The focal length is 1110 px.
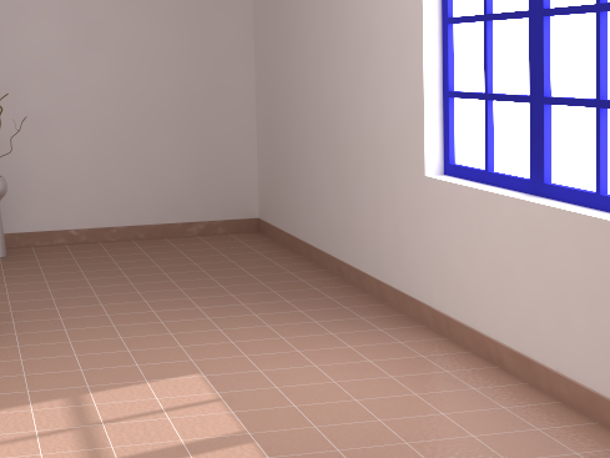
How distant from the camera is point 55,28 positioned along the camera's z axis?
24.7ft

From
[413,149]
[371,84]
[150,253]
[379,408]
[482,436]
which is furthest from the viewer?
[150,253]

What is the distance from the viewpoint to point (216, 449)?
372 centimetres

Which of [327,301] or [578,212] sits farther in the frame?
[327,301]

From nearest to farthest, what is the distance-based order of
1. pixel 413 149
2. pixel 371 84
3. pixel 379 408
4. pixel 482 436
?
pixel 482 436, pixel 379 408, pixel 413 149, pixel 371 84

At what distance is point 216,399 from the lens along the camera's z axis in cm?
424

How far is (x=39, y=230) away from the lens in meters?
7.70

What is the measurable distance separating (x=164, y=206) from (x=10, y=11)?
5.78 ft

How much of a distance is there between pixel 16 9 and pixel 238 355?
3706mm

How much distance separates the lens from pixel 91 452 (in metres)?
3.69

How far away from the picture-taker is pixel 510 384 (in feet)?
14.5

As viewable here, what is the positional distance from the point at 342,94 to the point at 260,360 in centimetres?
202

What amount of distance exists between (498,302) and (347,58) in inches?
79.0

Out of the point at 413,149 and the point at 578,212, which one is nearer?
the point at 578,212

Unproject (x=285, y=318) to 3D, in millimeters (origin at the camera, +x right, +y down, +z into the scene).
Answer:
(-102, 439, 5509)

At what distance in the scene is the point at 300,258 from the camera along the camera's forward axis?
708cm

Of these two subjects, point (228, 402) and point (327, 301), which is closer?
point (228, 402)

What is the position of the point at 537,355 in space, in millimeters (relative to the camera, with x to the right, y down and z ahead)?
(877, 475, 4396)

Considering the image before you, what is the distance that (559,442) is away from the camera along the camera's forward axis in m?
3.81

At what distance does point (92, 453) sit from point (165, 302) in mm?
2234

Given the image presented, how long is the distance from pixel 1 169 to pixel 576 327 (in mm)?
4686

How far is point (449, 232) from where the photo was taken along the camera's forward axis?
16.6 ft

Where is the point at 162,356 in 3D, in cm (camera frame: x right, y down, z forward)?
(-62, 56, 485)
